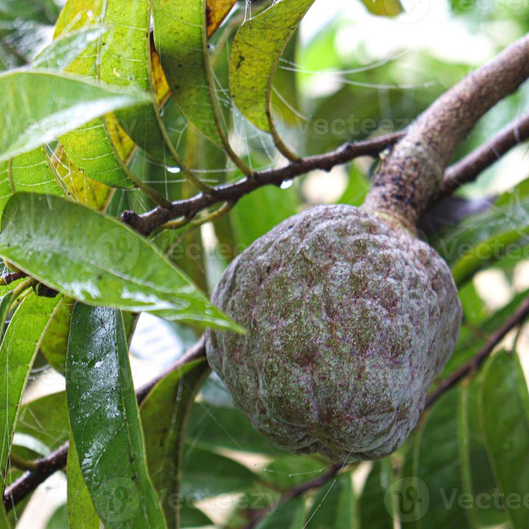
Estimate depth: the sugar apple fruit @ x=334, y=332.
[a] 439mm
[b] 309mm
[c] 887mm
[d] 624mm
b
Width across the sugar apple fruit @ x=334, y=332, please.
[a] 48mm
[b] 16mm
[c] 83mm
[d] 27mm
c
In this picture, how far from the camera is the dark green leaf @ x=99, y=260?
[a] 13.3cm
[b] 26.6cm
b
